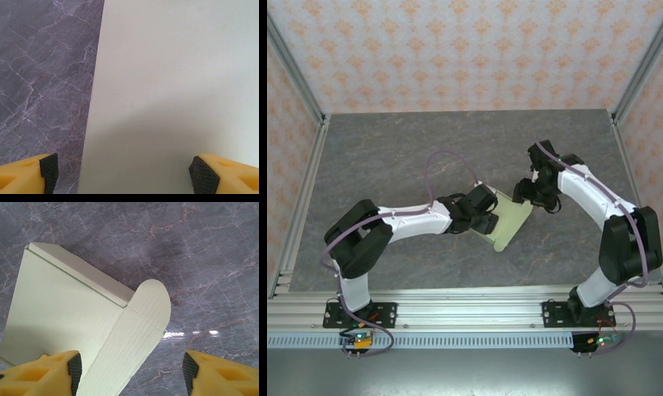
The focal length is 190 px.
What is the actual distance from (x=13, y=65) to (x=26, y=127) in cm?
4.5

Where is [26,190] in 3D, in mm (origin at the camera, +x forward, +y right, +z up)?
(66, -36, -32)

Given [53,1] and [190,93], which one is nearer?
[190,93]

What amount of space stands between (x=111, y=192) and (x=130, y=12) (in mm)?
89

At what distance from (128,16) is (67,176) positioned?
0.351 feet

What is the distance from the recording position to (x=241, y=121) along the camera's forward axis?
0.098 metres

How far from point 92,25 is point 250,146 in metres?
0.123

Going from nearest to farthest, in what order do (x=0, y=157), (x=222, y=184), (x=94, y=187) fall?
(x=222, y=184), (x=94, y=187), (x=0, y=157)

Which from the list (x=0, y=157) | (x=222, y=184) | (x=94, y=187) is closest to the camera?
(x=222, y=184)

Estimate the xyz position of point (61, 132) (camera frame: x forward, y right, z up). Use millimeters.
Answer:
(130, -47, -24)

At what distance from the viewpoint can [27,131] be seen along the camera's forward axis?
0.424 feet

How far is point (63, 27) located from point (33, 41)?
0.94 inches

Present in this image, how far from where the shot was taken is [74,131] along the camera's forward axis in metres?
0.131

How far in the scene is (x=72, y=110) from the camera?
13.2 cm

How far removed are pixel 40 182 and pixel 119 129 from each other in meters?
0.040

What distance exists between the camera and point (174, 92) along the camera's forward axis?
9.7 centimetres

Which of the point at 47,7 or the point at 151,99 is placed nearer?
the point at 151,99

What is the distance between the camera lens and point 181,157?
94 millimetres

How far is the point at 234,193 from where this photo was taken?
6.3 cm

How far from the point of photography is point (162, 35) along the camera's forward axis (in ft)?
0.324

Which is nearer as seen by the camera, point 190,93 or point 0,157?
point 190,93

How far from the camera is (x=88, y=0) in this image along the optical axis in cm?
14.1

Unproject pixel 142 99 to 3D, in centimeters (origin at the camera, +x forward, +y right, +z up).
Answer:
(9.5, 0.6, -0.1)
